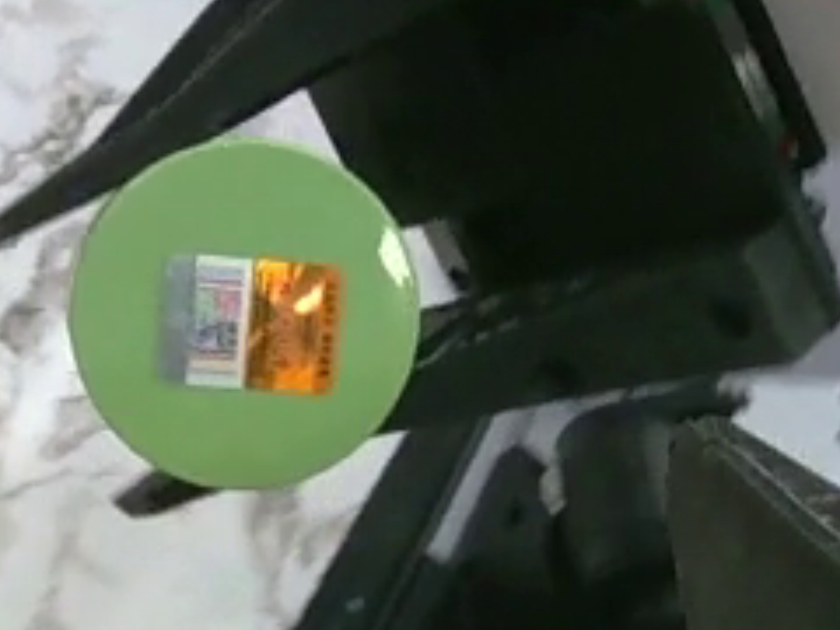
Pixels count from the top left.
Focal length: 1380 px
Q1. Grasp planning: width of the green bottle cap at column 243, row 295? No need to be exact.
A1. 49 mm.

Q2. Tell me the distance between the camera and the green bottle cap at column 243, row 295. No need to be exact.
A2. 191 mm.

